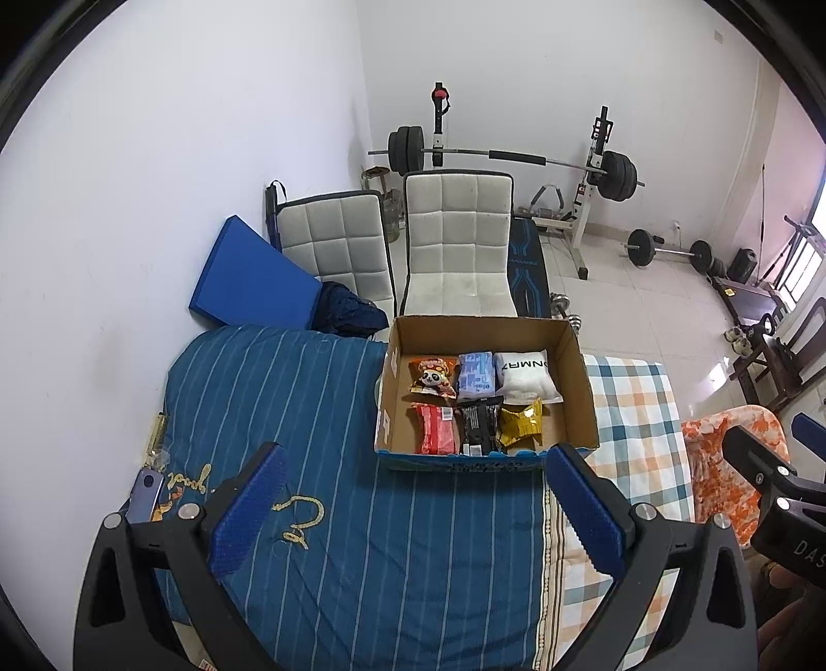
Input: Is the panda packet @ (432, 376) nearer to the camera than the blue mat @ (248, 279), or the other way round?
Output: Closer: the panda packet
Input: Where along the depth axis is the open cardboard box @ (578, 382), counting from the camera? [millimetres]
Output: The open cardboard box @ (578, 382) sits about 493 mm away.
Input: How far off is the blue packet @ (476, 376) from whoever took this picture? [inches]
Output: Somewhere near 21.4 in.
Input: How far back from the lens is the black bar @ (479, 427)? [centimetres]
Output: The black bar @ (479, 427) sits about 51.4 cm away.
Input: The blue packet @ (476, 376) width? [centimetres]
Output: Best guess: 6.5 cm.
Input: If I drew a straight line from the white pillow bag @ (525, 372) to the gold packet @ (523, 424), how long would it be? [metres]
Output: Around 0.094 m, point to point.
